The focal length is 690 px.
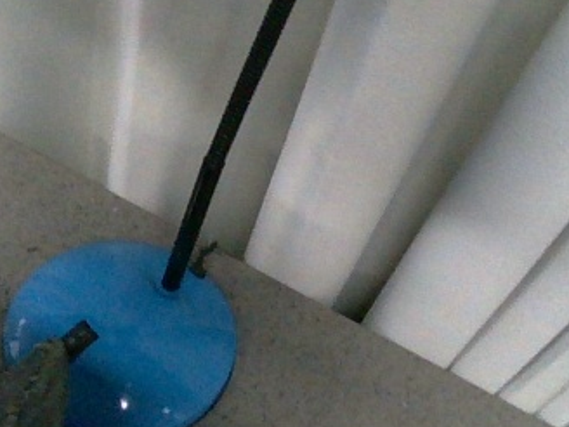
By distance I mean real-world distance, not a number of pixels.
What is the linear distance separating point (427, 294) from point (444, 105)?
131 mm

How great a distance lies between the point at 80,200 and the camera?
0.50 metres

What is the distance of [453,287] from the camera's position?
42.5 cm

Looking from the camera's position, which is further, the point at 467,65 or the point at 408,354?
the point at 408,354

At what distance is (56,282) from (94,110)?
159 mm

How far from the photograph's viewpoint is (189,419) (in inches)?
15.47

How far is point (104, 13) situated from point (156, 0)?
9.3cm

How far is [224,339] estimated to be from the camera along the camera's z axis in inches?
16.89

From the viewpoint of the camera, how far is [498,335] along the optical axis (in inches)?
17.22

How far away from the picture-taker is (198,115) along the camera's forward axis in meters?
0.45

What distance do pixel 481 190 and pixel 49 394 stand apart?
12.61 inches

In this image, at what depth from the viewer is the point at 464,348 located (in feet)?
1.51

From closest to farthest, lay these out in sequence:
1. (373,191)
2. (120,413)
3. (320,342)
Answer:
1. (120,413)
2. (373,191)
3. (320,342)

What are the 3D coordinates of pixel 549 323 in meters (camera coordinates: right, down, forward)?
(0.155, 0.065, 0.409)

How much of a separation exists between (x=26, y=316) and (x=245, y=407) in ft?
0.46

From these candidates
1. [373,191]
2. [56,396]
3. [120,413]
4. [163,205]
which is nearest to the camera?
[56,396]

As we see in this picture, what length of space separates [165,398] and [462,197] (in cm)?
20.3

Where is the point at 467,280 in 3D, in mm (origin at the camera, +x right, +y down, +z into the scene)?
(108, 40, 414)

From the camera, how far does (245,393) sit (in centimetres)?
42.4

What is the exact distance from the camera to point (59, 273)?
0.42 meters

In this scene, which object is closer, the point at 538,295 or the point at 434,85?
the point at 434,85

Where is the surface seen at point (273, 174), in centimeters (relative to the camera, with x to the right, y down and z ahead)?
(-0.8, -2.6, 45.4)

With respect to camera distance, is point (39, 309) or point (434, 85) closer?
point (434, 85)
